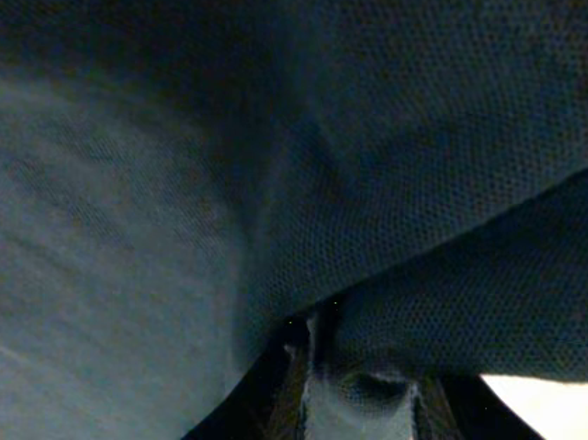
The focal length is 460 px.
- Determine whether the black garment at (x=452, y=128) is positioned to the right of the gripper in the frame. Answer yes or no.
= yes
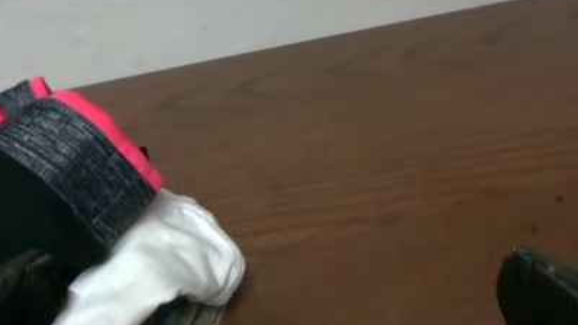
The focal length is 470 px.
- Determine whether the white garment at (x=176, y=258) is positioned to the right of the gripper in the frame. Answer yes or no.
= no
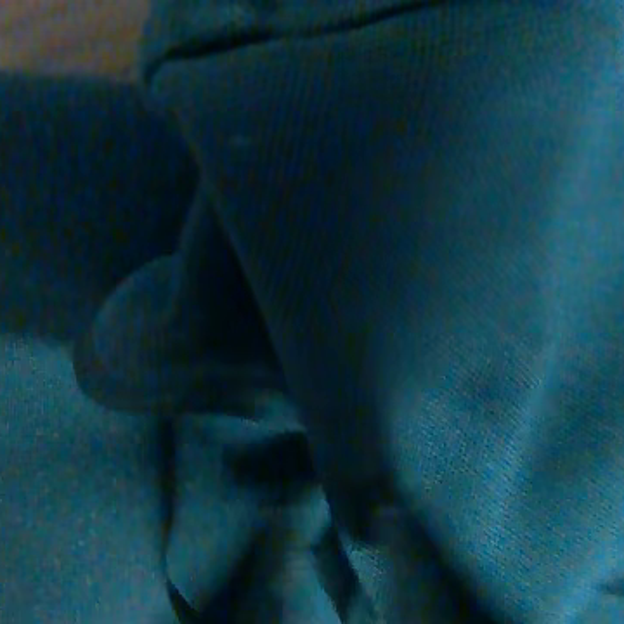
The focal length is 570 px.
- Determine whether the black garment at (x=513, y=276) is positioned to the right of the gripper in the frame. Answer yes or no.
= yes
